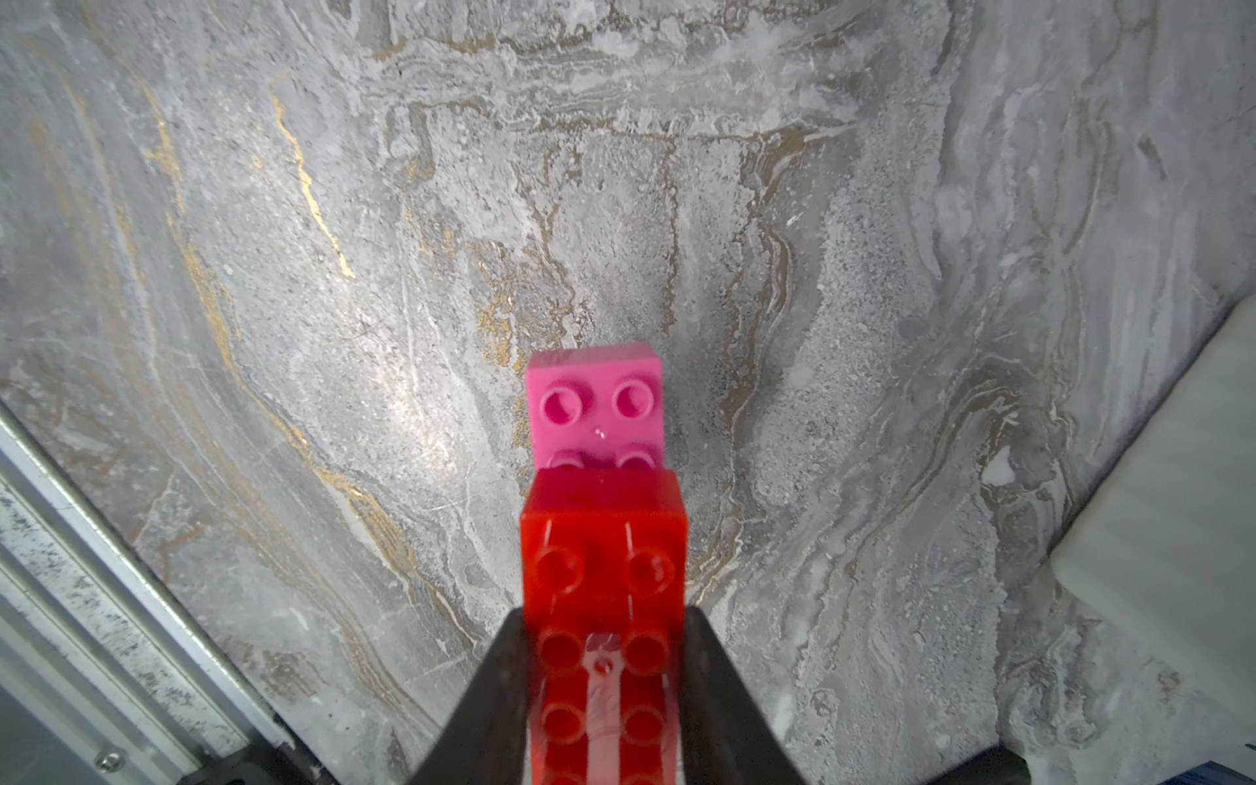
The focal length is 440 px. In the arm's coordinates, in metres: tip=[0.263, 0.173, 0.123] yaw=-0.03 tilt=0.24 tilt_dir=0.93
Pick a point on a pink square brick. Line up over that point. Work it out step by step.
Pink square brick: pixel (595, 390)
Where the gripper would land: (612, 635)
Error right in the image ≈ -0.002 m
Error up in the image ≈ 0.048 m
Image right, in the arm's axes = (cos(yaw), sin(yaw)) = (cos(-0.03), sin(-0.03)) = (1.000, -0.030)
Image up, in the arm's axes = (-sin(yaw), cos(yaw)) = (0.030, 1.000)
Move = error right × image right + error up × image up = -0.002 × (1.000, -0.030) + 0.048 × (0.030, 1.000) = (-0.001, 0.048) m
Target = tip + move = (0.263, 0.173) + (-0.001, 0.048) = (0.262, 0.221) m
Distance to move = √((-0.001)² + 0.048²) = 0.048 m
Already lined up (within 0.02 m)? 0.048 ≥ 0.02, so no
